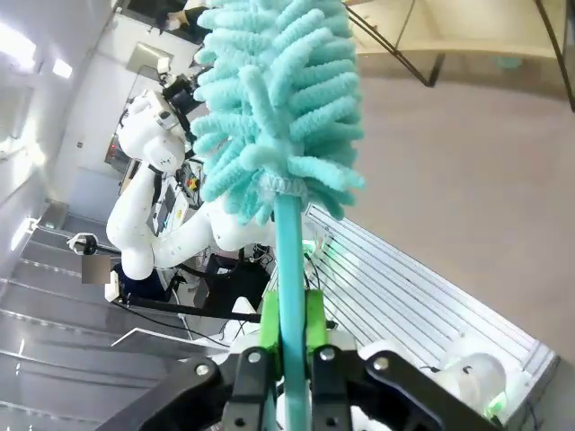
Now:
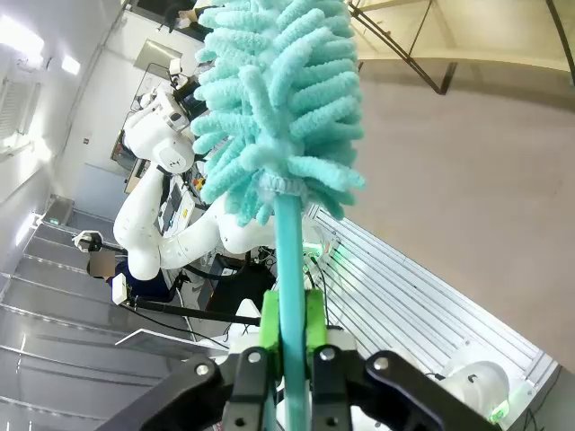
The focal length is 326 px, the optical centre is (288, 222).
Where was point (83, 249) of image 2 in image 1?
[78, 251]
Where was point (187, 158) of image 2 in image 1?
[178, 157]
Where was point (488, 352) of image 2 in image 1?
[484, 344]
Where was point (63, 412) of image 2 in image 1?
[62, 416]
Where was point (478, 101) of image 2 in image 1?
[467, 91]
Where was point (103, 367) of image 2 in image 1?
[102, 370]
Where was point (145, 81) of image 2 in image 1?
[137, 83]
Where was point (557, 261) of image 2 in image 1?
[550, 250]
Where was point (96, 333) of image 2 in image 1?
[94, 336]
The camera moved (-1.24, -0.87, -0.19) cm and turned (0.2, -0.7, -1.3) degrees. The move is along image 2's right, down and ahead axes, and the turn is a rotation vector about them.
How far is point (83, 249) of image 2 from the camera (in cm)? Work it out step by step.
In image 1: (78, 251)
Lens distortion: too large to triangulate
Depth by eye ~ 205.5 cm
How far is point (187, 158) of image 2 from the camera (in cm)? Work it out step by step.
In image 1: (178, 157)
Lens distortion: small
With the camera's turn undone = (178, 157) rotated by (-0.2, 0.7, 1.3) degrees = (184, 156)
Disparity in x = 184 - 187 = -3 px, too small to triangulate
Depth by eye ~ 79.6 cm
